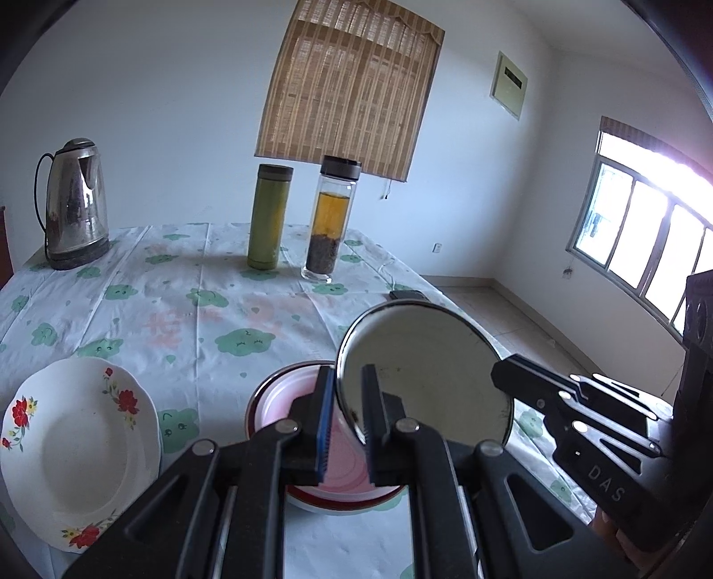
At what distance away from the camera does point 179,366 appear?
0.803 ft

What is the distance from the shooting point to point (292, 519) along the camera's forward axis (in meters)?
0.153

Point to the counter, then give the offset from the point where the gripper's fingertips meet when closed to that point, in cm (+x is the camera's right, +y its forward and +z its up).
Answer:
[178,312], offset (-22.7, 18.5, 2.4)

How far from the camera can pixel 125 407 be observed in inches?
6.05

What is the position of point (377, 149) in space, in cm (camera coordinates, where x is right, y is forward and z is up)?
(21.2, 176.7, 114.2)

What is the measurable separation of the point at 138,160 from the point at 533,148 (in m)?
3.758

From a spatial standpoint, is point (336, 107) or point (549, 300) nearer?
point (336, 107)

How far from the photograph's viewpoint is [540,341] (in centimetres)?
232.9

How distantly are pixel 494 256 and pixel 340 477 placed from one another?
3.395 metres

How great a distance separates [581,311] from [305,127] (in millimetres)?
3163

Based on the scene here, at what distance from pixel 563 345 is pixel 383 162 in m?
2.686

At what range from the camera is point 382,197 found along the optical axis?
199.9 centimetres

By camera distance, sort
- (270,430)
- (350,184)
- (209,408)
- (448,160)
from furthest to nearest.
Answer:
(448,160) → (350,184) → (209,408) → (270,430)

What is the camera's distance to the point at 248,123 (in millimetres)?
1313

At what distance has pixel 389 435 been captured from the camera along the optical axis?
0.253 feet

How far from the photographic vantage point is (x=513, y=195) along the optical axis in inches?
99.92

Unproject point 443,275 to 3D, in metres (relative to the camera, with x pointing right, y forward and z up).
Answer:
(0.998, 2.743, 0.303)

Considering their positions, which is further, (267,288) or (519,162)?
(519,162)

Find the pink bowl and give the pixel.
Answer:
(284,399)
